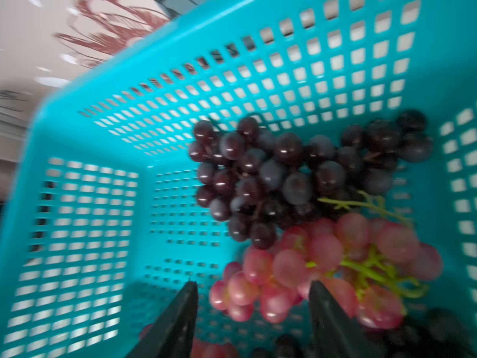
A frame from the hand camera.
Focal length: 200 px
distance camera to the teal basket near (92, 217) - 21 centimeters
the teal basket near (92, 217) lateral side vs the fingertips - left
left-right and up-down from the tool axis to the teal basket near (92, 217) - left by 17 centimeters / down by 4 centimeters
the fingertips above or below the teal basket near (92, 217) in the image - below
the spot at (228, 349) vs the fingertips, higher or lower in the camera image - lower
